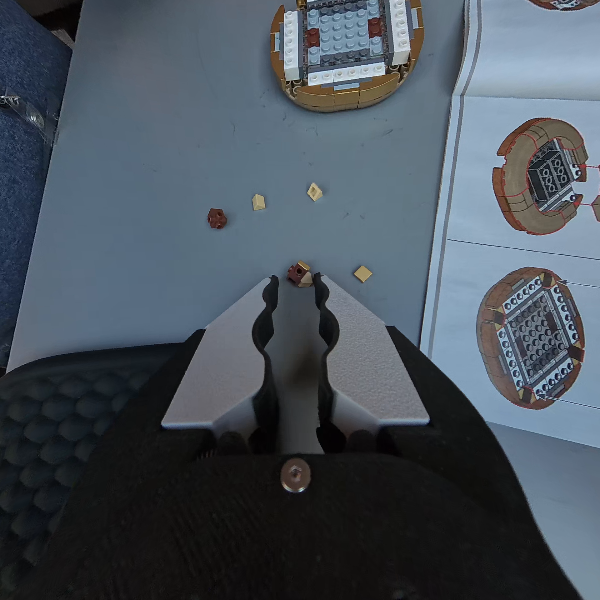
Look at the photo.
- What is the distance between the camera and the spot at pixel (485, 113)? Measure in meters. Number only.
= 0.160
- Where along the depth axis is the spot at pixel (250, 287), counting from the camera? Measure in meters. Number only.
= 0.162
- Depth-wise, the spot at pixel (291, 367) or the spot at pixel (68, 532): which comes first?
= spot at pixel (68, 532)
- How far off is the spot at pixel (19, 560) from whoever took this picture? Measure in meters. Number only.
= 0.129
- Where along the depth axis is the spot at pixel (583, 457), counting from the camera? Measure in meters. Number only.
= 0.122
- Along the viewing direction, how far away is the spot at pixel (583, 462)? Measure in meters. Number only.
= 0.121
